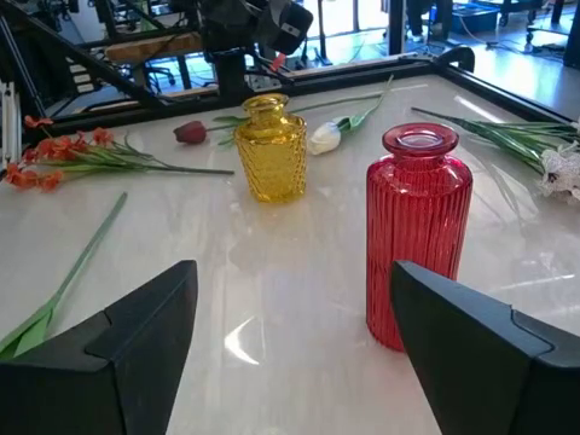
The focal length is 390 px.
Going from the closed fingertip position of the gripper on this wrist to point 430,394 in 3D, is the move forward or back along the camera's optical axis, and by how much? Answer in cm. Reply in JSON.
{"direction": "back", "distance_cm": 2.1}

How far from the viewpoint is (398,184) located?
0.195 meters

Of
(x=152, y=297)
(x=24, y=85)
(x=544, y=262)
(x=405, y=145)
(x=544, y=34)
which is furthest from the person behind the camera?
(x=544, y=34)

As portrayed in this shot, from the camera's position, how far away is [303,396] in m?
0.231

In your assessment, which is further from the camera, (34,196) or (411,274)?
(34,196)

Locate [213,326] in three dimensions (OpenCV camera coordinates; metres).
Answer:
(-0.056, 0.079, 0.281)

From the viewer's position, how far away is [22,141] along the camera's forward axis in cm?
63.5

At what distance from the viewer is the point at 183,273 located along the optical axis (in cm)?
9.1

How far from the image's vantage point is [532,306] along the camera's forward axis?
0.877 ft

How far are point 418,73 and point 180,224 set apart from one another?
1.929ft

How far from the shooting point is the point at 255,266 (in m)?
0.329

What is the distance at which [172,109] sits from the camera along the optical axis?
27.83 inches

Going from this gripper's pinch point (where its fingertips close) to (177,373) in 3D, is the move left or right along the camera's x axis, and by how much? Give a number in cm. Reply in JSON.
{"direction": "left", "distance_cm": 2.9}

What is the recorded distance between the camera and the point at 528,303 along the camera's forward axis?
0.270m

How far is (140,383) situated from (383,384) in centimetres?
19.8

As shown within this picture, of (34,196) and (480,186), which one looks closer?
(480,186)

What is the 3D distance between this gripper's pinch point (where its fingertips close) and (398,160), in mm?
107

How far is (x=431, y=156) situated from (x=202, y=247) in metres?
0.233

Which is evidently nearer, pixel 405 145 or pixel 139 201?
pixel 405 145

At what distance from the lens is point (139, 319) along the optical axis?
68 mm

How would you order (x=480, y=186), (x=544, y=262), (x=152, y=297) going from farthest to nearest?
(x=480, y=186) > (x=544, y=262) > (x=152, y=297)

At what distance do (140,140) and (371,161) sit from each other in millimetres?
375

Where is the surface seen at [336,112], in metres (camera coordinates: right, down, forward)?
(0.073, -0.168, 0.630)

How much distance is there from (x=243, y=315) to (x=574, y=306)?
0.221 meters

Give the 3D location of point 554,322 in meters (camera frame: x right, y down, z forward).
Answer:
(0.167, 0.066, 0.256)

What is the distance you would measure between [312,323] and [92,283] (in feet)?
0.649

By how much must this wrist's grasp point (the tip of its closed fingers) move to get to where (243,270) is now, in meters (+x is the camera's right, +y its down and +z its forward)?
(-0.044, 0.026, 0.217)
